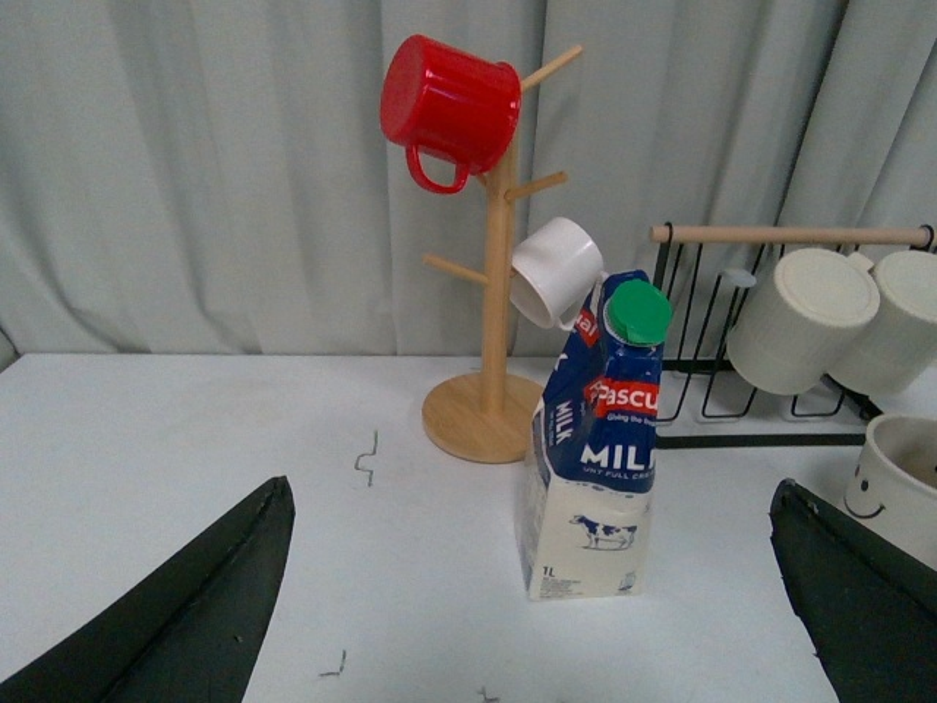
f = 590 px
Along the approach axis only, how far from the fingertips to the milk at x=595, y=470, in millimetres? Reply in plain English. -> The remaining forward travel before the fingers are even with the milk at x=595, y=470 is 155 millimetres.
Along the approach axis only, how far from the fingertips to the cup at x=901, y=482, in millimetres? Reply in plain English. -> The remaining forward travel before the fingers are even with the cup at x=901, y=482 is 193 millimetres.
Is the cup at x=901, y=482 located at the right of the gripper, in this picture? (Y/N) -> Y
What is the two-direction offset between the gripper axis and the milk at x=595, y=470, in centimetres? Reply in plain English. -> To line the gripper up with the milk at x=595, y=470 in its own frame, it should move 5.7 centimetres to the right and 13.0 centimetres down.
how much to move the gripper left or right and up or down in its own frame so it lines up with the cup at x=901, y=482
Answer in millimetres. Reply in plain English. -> To center the cup at x=901, y=482 on the tool axis, the gripper moves 257 millimetres to the right and 173 millimetres down.
